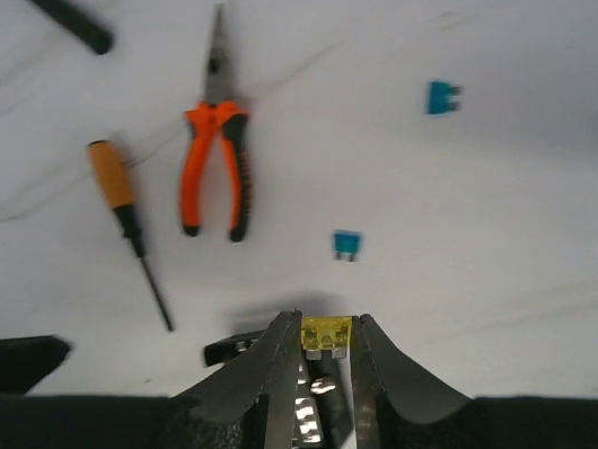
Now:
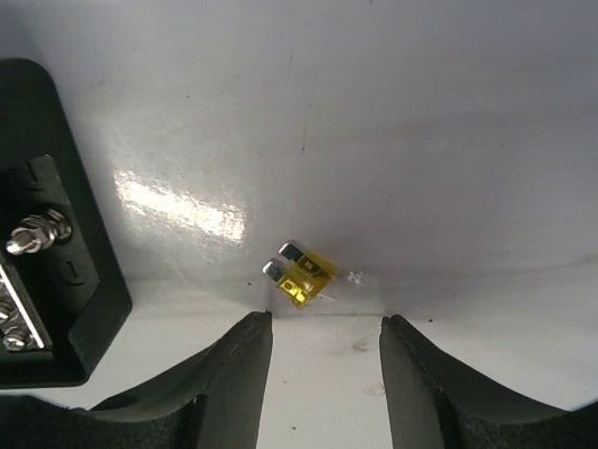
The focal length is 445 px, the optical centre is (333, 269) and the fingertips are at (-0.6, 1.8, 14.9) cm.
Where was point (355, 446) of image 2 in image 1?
out of view
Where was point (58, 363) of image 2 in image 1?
out of view
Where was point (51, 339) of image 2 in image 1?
[324, 435]
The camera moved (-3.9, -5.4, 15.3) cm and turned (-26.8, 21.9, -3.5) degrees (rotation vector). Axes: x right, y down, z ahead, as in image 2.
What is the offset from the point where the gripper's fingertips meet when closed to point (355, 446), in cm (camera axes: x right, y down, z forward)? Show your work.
Match in image 1: out of view, so can't triangulate
Depth by eye ≈ 19.4 cm
Right of the camera = (x - centre x) × depth / focal length = (355 - 333) × 19.4 / 445 = 1.0 cm
Down from the camera = (y - centre y) × depth / focal length = (446 - 269) × 19.4 / 445 = 7.7 cm
Offset = (right, down, depth) - fingertips = (1.0, 7.7, 19.4) - (-0.6, 1.8, 14.9) = (1.6, 5.9, 4.5) cm
Between the fingers? no
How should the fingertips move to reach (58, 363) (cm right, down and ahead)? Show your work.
Match in image 1: out of view, so can't triangulate
Depth by eye ≈ 13.4 cm
Right of the camera = (x - centre x) × depth / focal length = (58 - 333) × 13.4 / 445 = -8.3 cm
Down from the camera = (y - centre y) × depth / focal length = (363 - 269) × 13.4 / 445 = 2.8 cm
Offset = (right, down, depth) - fingertips = (-8.3, 2.8, 13.4) - (-0.6, 1.8, 14.9) = (-7.7, 1.0, -1.5) cm
Between the fingers? no
